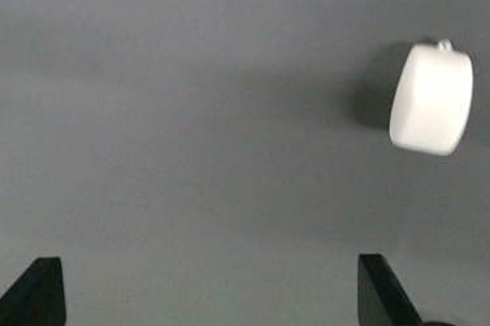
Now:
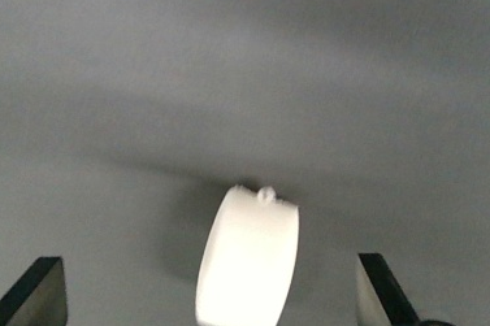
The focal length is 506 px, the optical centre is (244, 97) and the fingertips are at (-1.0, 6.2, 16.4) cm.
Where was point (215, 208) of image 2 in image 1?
[400, 63]
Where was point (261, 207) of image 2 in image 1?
[445, 53]
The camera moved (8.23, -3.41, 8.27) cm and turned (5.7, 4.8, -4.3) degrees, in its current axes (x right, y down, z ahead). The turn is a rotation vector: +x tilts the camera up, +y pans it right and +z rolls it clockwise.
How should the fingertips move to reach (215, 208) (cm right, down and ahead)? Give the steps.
In image 1: (400, 63)
Lens distortion: small
With the camera's turn undone = (400, 63) rotated by (-5.7, -4.8, 4.3) degrees = (355, 124)
Shift in x = 355 - 215 = 140 px
Pixels from centre = 355 - 244 = 111 px
Depth = (focal length · move right - pixels from centre · move ahead) / shift = (506 · 8.23 - 111 · 8.27) / 140 = (4164.38 - 917.97) / 140 = 3246.41 / 140 = 23.2 cm
Right of the camera = (x - centre x) · depth / focal length = (215 - 244) · 23.2 / 506 = -1.3 cm
Down from the camera = (y - centre y) · depth / focal length = (208 - 97) · 23.2 / 506 = 5.1 cm
Offset = (right, down, depth) - fingertips = (-1.3, 5.1, 23.2) - (-1.0, 6.2, 16.4) = (-0.3, -1.1, 6.8) cm
Between the fingers? no
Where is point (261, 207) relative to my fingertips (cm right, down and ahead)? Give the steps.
In image 1: (445, 53)
Lens distortion: small
With the camera's turn undone = (445, 53) rotated by (-5.7, -4.8, 4.3) degrees = (398, 117)
Shift in x = 398 - 261 = 137 px
Pixels from centre = 398 - 244 = 154 px
Depth = (focal length · move right - pixels from centre · move ahead) / shift = (506 · 8.23 - 154 · 8.27) / 137 = (4164.38 - 1273.58) / 137 = 2890.8 / 137 = 21.1 cm
Right of the camera = (x - centre x) · depth / focal length = (261 - 244) · 21.1 / 506 = 0.7 cm
Down from the camera = (y - centre y) · depth / focal length = (207 - 97) · 21.1 / 506 = 4.6 cm
Offset = (right, down, depth) - fingertips = (0.7, 4.6, 21.1) - (-1.0, 6.2, 16.4) = (1.7, -1.6, 4.7) cm
Between the fingers? no
